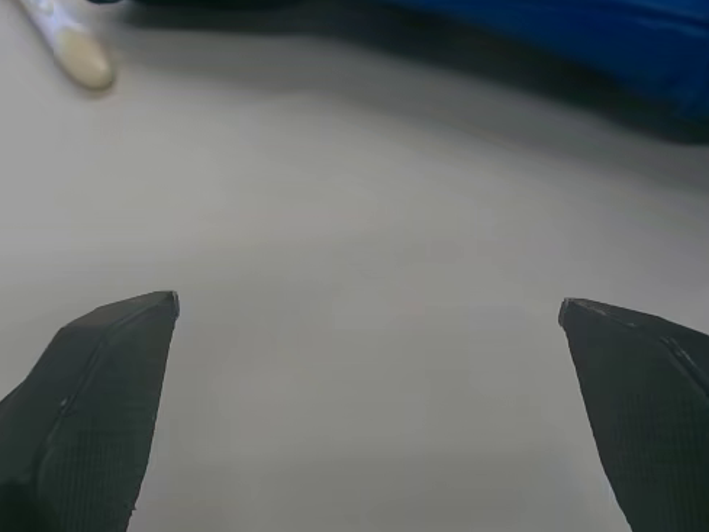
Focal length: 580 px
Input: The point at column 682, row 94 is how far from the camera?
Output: 6.5 in
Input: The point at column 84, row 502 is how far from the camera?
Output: 2.5 in
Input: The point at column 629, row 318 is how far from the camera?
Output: 3.4 in
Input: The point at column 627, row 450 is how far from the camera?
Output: 3.2 in
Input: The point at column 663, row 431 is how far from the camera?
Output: 2.9 in
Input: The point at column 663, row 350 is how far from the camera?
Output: 3.0 in
